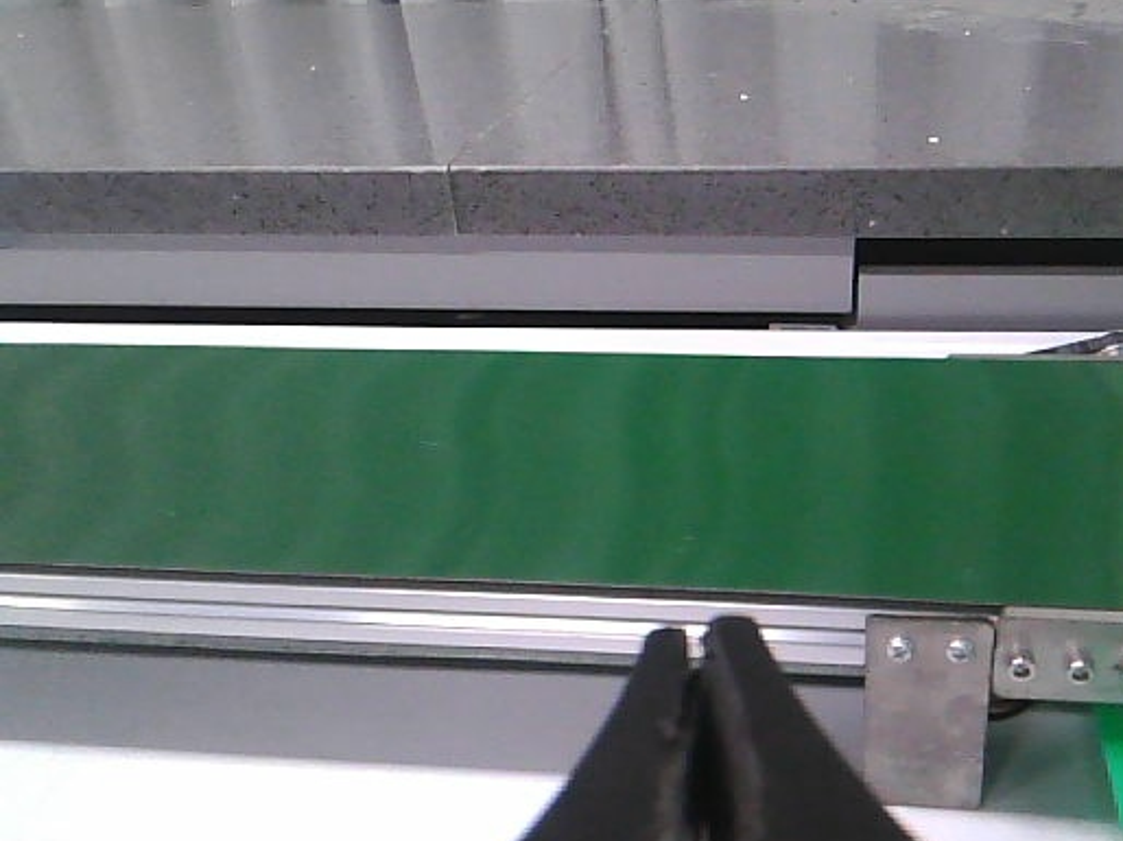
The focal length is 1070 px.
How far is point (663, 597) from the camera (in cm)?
30.1
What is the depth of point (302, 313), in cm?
65.1
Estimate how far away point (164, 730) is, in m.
0.359
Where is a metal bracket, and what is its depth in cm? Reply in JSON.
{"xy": [925, 665], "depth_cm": 29.5}
